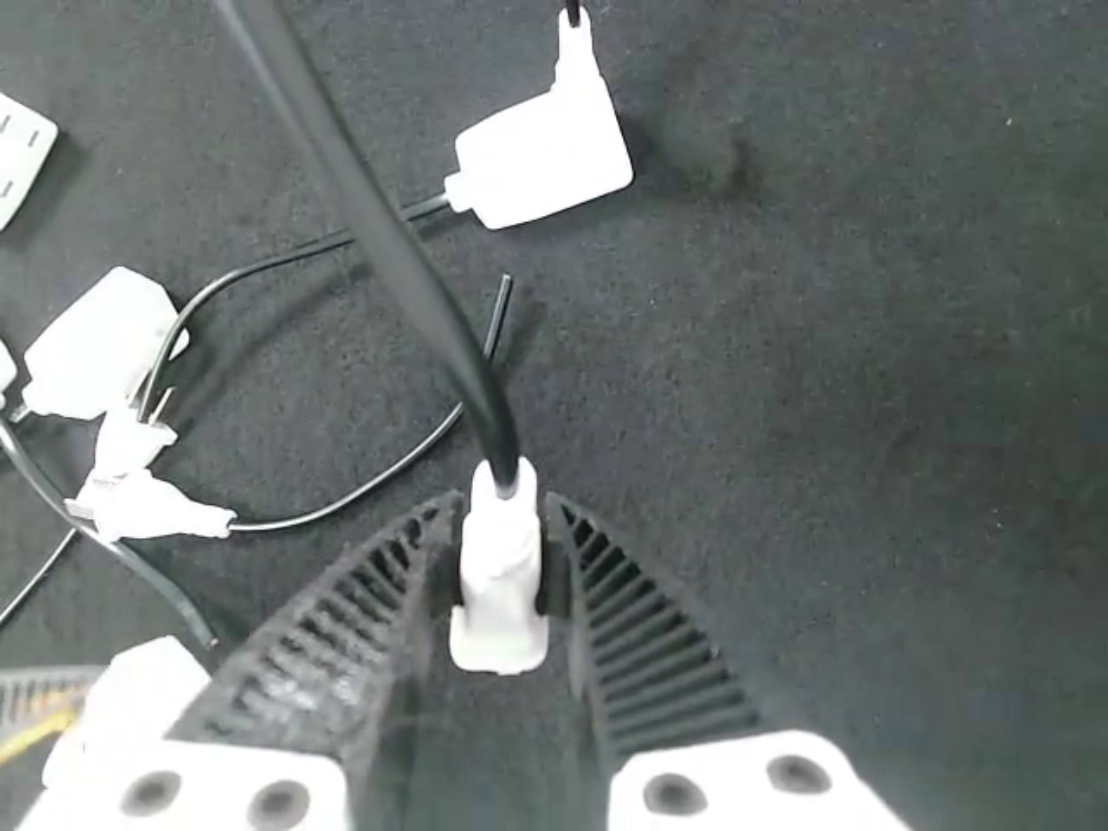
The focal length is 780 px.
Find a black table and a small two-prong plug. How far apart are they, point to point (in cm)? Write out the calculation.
Black table: pixel (864, 345), depth: about 20.9 cm
Small two-prong plug: pixel (499, 605), depth: about 11.8 cm
Gap across the image: about 10.2 cm
Depth gap = 20.9 - 11.8 = 9.1 cm
Total distance = sqrt(gap across the image^2 + depth gap^2) = sqrt(10.2^2 + 9.1^2) = 13.7 cm
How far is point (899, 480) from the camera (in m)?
0.20
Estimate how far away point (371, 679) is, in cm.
8.8
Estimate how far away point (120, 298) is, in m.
0.25
